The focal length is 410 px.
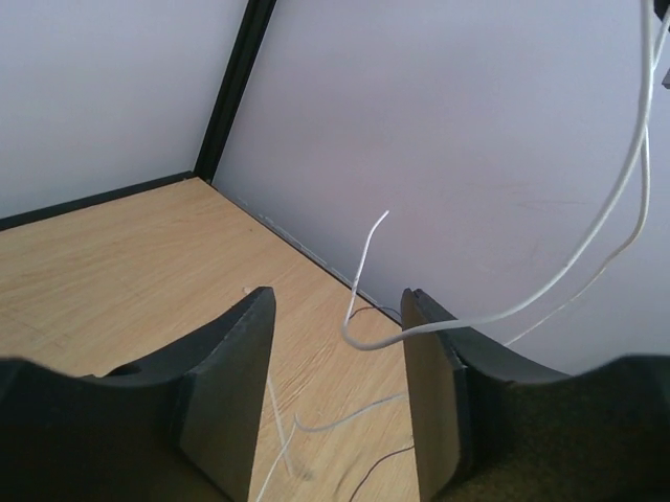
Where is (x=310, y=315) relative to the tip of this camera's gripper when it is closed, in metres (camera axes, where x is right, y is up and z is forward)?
(-0.027, -0.070, 0.430)

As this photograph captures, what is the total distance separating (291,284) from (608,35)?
515 mm

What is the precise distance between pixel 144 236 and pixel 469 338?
54.1 cm

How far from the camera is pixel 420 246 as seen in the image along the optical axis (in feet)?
2.22

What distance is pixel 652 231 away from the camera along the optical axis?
531 millimetres

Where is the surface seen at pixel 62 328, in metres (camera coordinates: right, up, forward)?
(-0.269, -0.075, 0.402)

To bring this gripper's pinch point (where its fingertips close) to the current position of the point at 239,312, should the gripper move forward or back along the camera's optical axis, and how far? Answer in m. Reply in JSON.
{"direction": "back", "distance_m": 0.035}

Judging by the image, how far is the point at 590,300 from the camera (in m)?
0.59

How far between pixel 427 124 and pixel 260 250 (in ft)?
1.04

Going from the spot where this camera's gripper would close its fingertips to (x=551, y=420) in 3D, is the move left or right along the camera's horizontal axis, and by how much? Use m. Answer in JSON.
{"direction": "right", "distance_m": 0.031}

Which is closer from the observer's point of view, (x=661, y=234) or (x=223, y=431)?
(x=223, y=431)

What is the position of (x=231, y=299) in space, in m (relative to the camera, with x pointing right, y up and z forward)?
(-0.133, -0.061, 0.535)

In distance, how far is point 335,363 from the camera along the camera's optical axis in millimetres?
530

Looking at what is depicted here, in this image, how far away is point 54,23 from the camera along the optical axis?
0.42m

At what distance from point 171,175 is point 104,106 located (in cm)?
20.9

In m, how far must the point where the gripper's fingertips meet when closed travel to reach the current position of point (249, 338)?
0.05

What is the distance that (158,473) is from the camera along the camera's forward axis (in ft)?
0.19

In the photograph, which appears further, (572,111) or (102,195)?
(102,195)

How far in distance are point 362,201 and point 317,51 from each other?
0.25 m

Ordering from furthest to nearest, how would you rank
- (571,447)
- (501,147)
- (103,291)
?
(501,147) → (103,291) → (571,447)

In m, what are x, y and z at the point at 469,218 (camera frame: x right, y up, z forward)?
(0.208, 0.054, 0.626)

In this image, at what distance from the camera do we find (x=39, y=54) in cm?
42.4

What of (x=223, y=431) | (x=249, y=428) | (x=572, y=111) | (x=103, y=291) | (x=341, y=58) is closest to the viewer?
(x=223, y=431)

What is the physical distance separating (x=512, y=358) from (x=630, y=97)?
0.56 metres

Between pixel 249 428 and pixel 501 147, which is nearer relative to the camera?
pixel 249 428

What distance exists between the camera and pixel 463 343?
9.0cm

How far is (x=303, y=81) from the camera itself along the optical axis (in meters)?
0.66
